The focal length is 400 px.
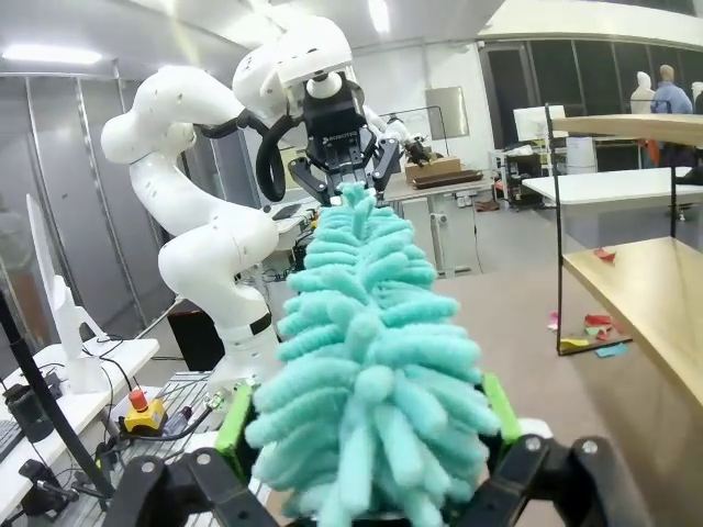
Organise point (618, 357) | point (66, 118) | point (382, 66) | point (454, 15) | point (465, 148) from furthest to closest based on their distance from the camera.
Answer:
1. point (465, 148)
2. point (382, 66)
3. point (454, 15)
4. point (66, 118)
5. point (618, 357)

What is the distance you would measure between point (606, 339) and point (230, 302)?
652mm

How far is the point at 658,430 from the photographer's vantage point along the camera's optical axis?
1.118ft

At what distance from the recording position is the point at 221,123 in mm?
659

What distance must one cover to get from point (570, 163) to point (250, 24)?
4387mm

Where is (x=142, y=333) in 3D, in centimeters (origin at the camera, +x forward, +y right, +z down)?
(367.1, -216.3, 60.8)

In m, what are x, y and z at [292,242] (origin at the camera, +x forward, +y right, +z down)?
(2.281, -0.343, -0.187)

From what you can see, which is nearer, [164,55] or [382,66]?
[164,55]

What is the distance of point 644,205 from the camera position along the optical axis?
4.236 ft

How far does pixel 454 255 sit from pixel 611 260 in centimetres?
318.1

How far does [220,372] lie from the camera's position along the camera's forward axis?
0.766 meters

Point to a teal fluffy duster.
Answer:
(361,361)

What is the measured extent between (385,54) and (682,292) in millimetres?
6010

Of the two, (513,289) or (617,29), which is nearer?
(513,289)

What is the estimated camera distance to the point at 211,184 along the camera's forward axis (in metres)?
4.881

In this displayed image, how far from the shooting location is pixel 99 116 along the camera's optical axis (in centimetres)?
326.1

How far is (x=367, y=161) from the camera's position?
0.428 metres

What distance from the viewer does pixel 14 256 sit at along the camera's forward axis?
7.495 feet
